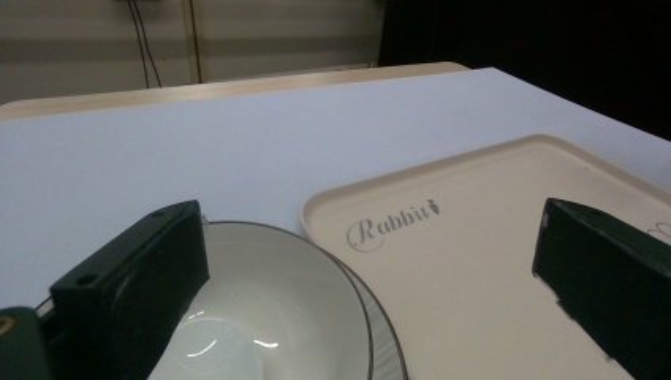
What's the range from the camera to the spot at pixel x=428, y=106 in cm? Reply in plain English.
Maybe 49.9 cm.
Depth-wise, the spot at pixel x=285, y=133 or the spot at pixel x=393, y=192: which comes first? Reply in plain English.
It looks like the spot at pixel x=393, y=192 is nearer.
For this image, determine the depth of the spot at pixel x=339, y=220. [cm] Reply in plain English.
Looks like 28.3 cm.
